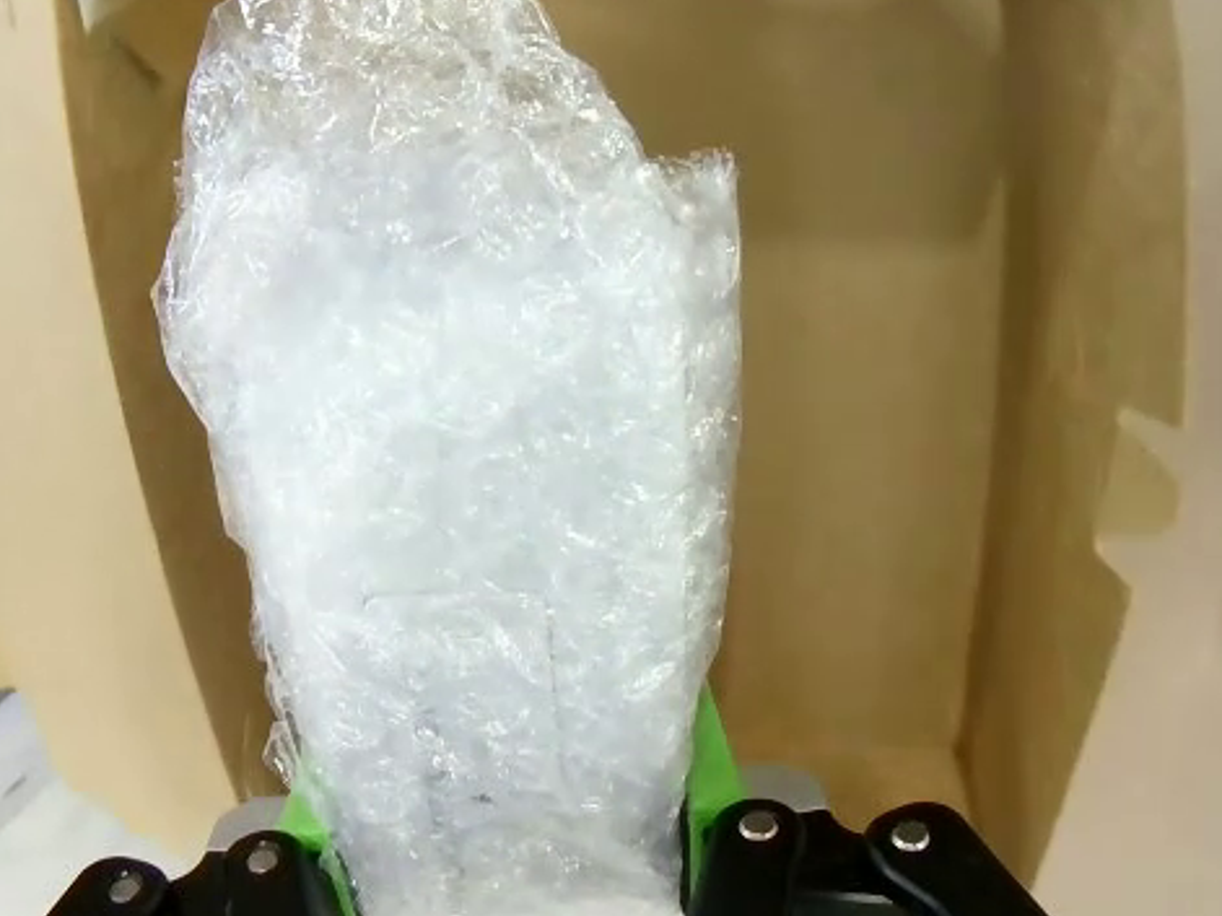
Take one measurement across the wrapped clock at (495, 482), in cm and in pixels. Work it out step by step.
Actual size ≈ 5.5 cm
Edges: (216, 482), (732, 482)
Apparent size = 732 - 216 = 516 px
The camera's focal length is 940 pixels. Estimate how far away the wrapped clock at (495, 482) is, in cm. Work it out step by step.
Distance from the camera = focal length · actual size / apparent size = 940 · 5.5 / 516 = 10.0 cm
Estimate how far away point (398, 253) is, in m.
0.083
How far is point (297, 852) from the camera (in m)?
0.102
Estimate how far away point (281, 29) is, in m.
0.084
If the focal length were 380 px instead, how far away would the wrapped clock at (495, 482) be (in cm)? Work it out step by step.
Distance from the camera = focal length · actual size / apparent size = 380 · 5.5 / 516 = 4.1 cm
